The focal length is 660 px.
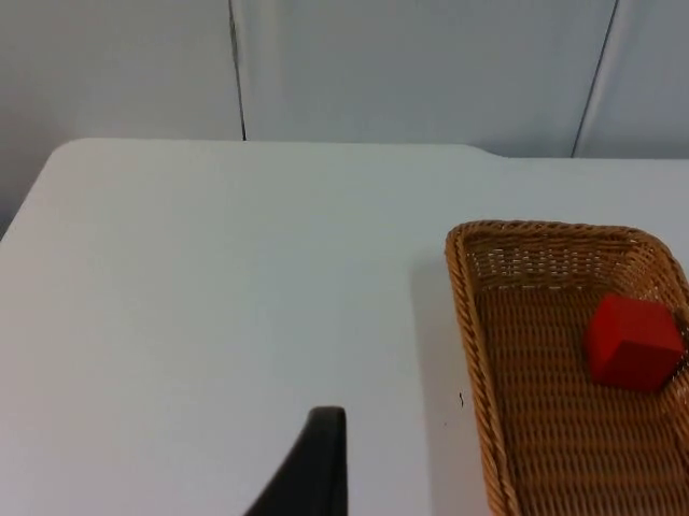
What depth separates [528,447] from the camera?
0.10 metres

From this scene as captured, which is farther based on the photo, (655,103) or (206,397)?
(655,103)

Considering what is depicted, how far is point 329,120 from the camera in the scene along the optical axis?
768 mm

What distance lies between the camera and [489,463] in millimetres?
398

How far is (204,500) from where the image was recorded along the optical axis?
442 millimetres

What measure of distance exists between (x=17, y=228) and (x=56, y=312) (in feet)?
0.44

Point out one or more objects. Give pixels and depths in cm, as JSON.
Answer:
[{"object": "basket", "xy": [538, 228], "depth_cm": 56.7}, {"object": "cube", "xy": [634, 340], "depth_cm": 47.2}]

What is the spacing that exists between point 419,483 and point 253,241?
0.29 metres

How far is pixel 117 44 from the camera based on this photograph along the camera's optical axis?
69.5 cm

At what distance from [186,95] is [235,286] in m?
0.27

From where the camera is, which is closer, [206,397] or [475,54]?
[206,397]

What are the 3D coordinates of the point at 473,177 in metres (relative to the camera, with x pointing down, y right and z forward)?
(-0.103, 0.139, 0.740)

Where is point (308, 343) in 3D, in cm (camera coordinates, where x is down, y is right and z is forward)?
(6.1, -3.4, 54.8)

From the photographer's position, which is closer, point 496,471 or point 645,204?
point 496,471

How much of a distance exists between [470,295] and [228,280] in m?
0.23

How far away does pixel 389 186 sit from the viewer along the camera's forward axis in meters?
0.72

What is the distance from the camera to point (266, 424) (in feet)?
1.60

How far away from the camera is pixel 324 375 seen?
1.714 ft
